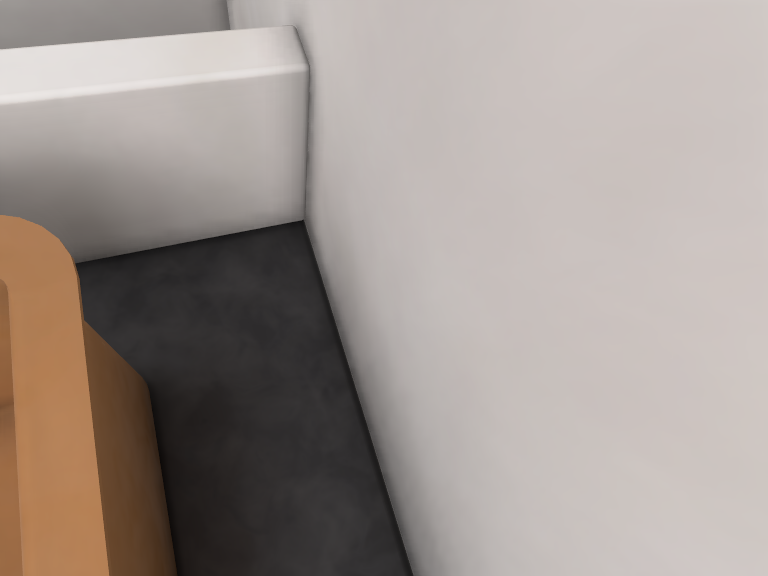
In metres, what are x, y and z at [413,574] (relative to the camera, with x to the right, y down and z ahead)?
(0.027, 0.258, 0.458)

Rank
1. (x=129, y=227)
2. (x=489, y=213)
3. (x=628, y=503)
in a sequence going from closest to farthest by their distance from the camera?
(x=628, y=503) → (x=489, y=213) → (x=129, y=227)

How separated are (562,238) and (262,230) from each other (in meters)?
0.468

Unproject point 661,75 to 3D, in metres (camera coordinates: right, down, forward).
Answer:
(0.057, -0.044, 0.104)

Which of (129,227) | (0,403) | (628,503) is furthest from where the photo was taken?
(129,227)

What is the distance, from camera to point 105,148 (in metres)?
0.397

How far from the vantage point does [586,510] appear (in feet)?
0.548

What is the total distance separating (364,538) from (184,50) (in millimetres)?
429

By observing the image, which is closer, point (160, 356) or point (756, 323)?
point (756, 323)

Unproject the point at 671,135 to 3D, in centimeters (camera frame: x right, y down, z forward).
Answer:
(6.0, -3.2, 10.5)

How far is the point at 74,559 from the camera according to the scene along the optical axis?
218mm

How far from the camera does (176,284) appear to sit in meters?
0.529

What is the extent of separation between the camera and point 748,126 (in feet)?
0.295

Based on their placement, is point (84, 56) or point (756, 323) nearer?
point (756, 323)

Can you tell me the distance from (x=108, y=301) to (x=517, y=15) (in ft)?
1.614

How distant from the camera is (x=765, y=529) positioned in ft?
0.345

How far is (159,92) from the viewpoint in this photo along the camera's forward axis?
0.367 meters

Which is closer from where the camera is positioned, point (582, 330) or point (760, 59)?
point (760, 59)

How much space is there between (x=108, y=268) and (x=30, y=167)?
15.3 cm

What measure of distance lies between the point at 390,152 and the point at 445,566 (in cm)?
27.8

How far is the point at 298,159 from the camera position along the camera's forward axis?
19.04 inches

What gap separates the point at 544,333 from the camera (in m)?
0.167

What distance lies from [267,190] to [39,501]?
347 mm
